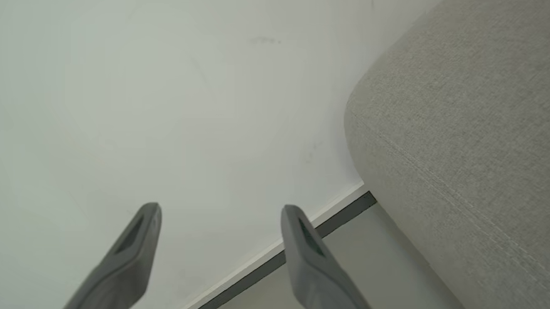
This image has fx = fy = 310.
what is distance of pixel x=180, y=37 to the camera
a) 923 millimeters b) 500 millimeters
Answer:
b
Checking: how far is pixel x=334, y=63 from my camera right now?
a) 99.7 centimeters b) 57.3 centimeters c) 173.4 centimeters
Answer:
b
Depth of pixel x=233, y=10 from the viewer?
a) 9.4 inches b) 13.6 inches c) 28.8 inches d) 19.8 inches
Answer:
d
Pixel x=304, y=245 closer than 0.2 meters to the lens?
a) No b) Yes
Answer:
b
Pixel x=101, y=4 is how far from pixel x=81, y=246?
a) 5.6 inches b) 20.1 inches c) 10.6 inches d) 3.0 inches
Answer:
b
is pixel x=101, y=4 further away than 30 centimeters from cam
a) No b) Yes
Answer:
b
